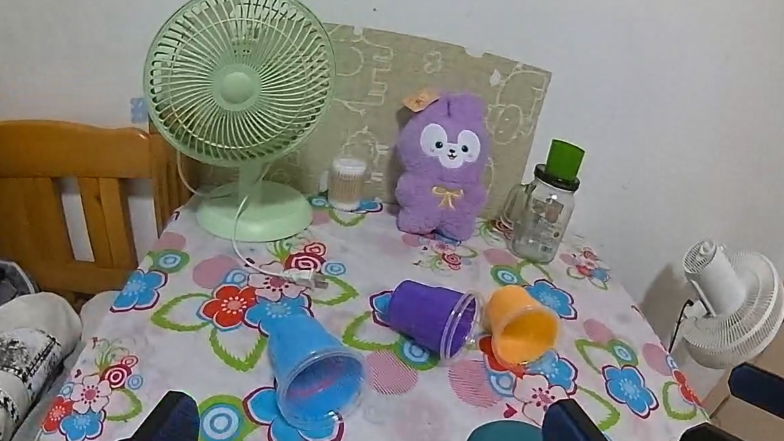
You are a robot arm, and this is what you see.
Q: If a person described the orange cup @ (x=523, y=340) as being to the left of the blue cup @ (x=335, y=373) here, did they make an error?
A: yes
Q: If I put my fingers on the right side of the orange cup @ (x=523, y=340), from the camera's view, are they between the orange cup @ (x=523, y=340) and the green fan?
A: no
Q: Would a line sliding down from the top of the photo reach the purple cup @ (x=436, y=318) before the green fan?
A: no
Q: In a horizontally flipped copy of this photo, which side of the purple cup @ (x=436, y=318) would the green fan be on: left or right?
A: right
